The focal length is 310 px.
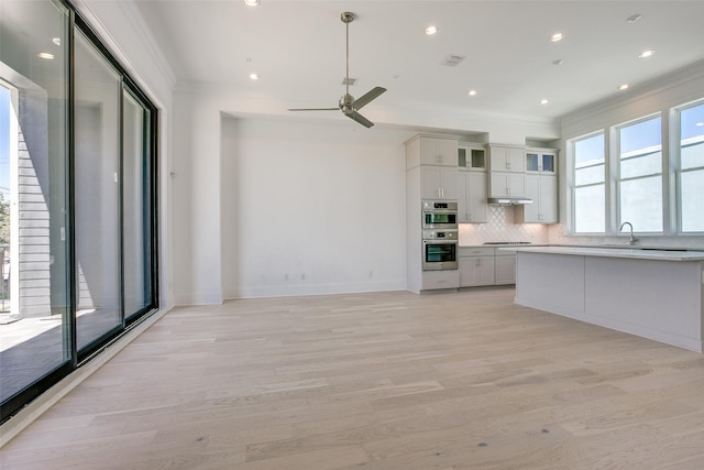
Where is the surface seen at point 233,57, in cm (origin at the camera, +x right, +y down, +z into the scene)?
(-158, -237, 418)

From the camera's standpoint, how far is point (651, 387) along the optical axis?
87.4 inches

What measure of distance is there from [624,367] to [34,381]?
4348mm

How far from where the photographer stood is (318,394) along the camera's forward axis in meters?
2.16

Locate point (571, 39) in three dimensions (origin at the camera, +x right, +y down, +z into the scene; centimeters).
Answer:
(268, -239, 383)

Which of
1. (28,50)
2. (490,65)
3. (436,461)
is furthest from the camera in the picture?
(490,65)

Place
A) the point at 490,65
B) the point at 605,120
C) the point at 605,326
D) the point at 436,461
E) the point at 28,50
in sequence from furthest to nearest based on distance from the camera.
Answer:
the point at 605,120
the point at 490,65
the point at 605,326
the point at 28,50
the point at 436,461

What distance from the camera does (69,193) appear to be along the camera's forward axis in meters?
2.45

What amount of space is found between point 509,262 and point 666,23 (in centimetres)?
410

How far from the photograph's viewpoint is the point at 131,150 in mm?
3891

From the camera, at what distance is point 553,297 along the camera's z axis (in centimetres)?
438

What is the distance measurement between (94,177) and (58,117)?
0.85 meters

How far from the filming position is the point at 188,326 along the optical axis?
3.82 meters

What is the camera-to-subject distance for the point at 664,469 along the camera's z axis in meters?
1.46

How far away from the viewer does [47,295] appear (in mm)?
2365

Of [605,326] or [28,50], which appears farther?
[605,326]

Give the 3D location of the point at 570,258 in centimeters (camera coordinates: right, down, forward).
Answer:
(291, 31, 418)

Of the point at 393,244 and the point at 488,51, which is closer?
the point at 488,51

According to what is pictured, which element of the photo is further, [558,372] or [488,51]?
[488,51]

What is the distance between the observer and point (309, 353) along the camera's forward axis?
2.92 m

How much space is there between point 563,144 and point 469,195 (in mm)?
2467

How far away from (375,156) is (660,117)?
15.4 feet

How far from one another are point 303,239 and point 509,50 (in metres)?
4.24
